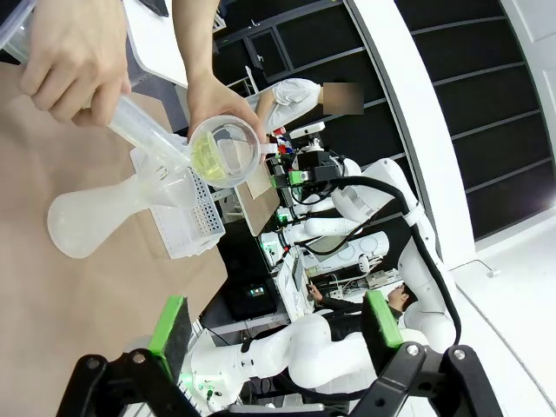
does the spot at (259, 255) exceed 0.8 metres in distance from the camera Yes
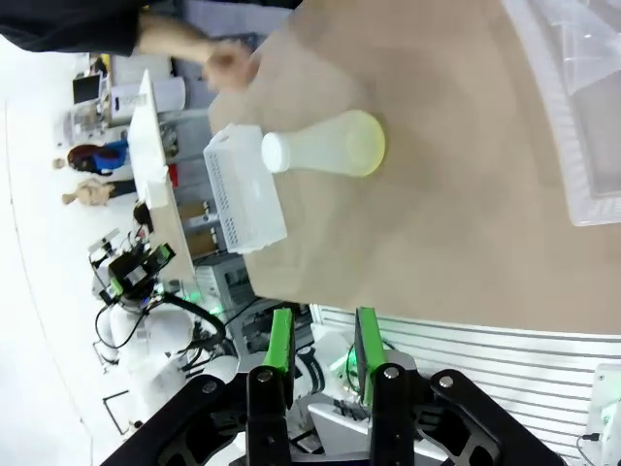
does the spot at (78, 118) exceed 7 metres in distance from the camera No
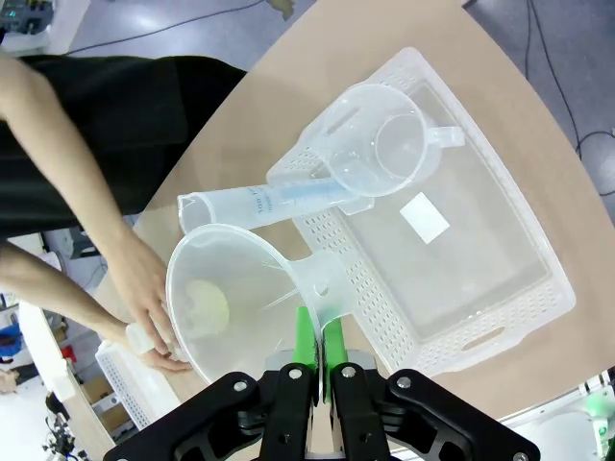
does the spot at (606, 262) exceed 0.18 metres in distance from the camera Yes
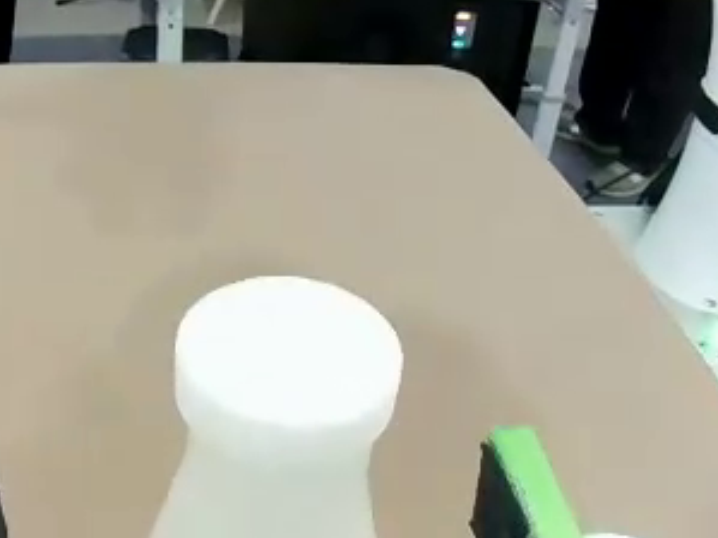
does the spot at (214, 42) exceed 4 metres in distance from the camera No
